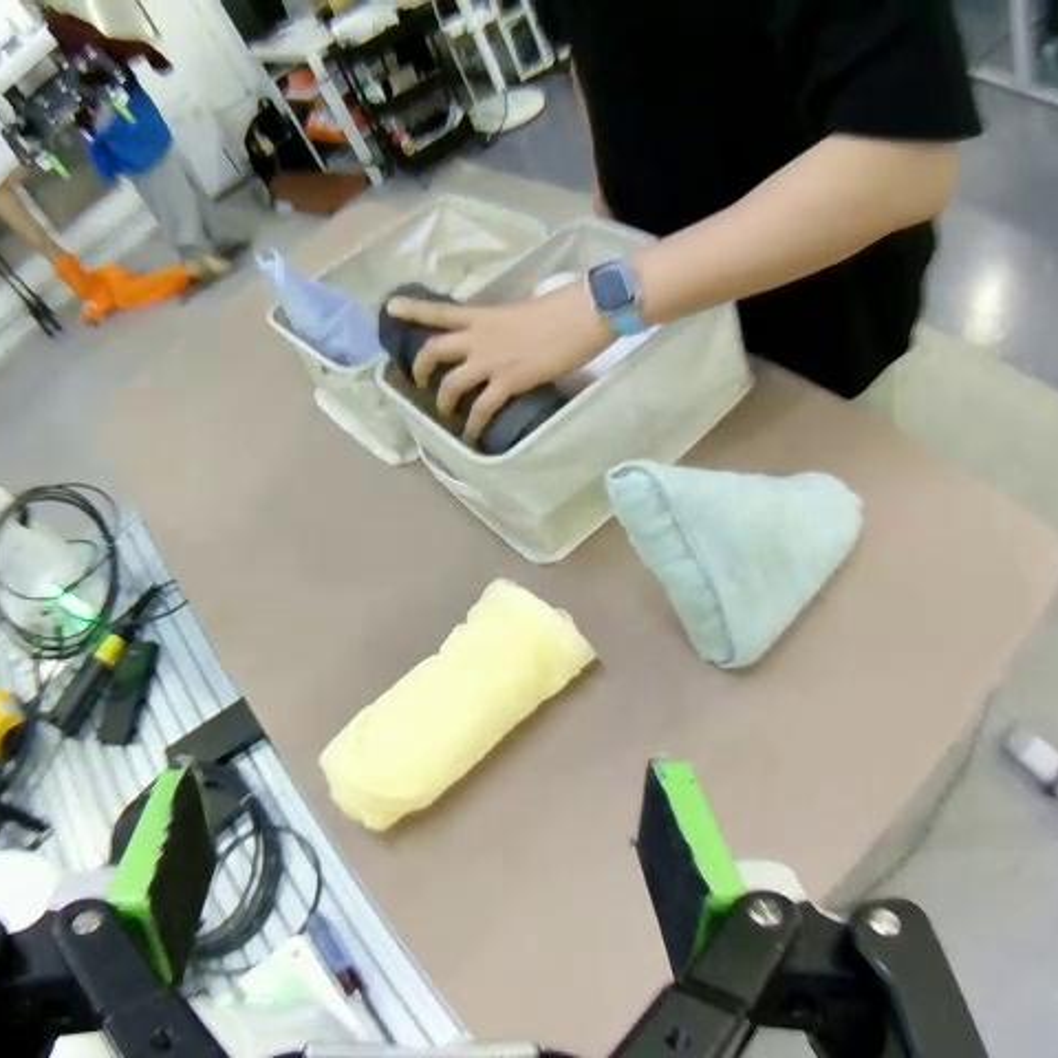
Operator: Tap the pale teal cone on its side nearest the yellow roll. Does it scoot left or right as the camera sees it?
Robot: right
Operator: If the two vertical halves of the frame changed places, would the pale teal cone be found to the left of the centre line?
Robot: yes
